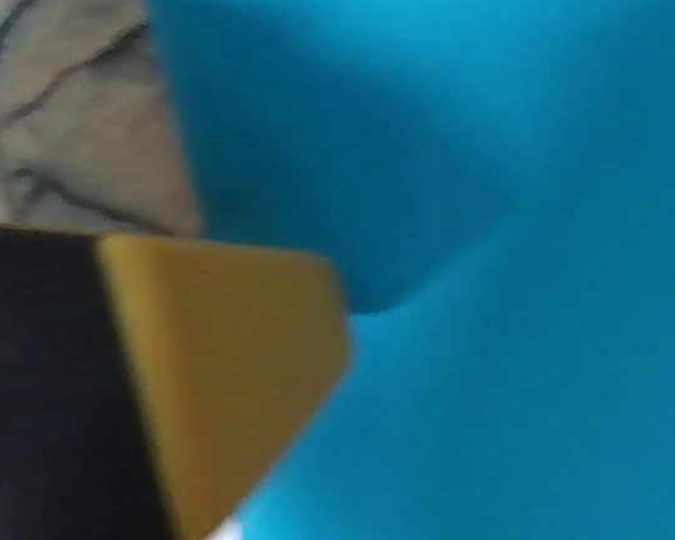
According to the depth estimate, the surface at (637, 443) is 9.8 cm from the camera.
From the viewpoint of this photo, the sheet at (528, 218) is 10.3 cm away.
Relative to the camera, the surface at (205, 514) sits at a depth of 8.5 cm.
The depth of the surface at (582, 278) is 10.0 cm.
